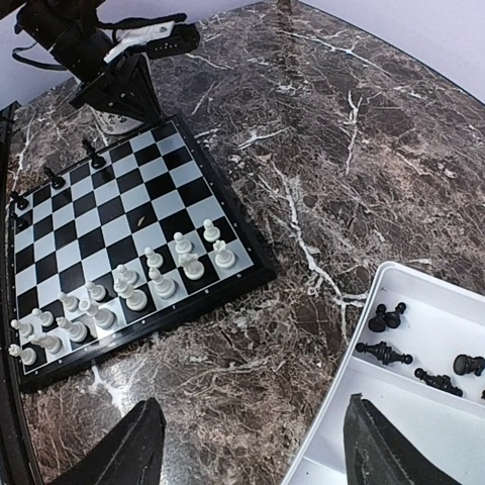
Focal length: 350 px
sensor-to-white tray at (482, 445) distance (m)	0.202
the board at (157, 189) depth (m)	0.375
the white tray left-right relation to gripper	right
